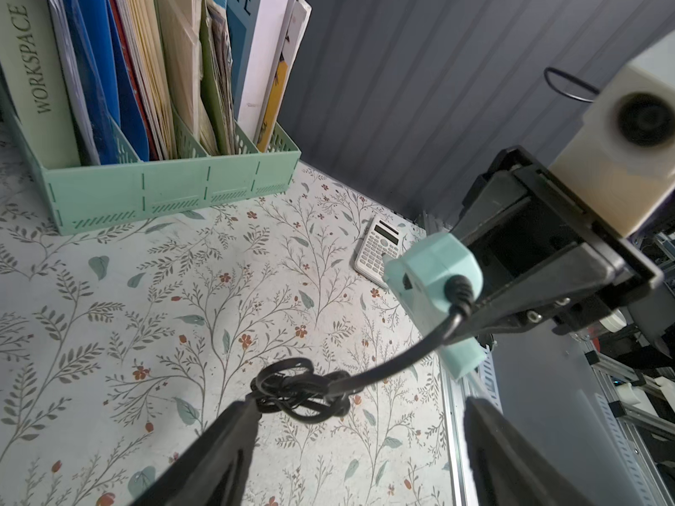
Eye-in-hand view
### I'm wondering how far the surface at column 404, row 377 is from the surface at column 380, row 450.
approx. 10.5 centimeters

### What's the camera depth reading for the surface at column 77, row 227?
approx. 34.8 centimeters

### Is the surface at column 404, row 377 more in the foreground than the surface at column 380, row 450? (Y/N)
N

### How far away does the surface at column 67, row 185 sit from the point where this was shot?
approx. 30.8 centimeters

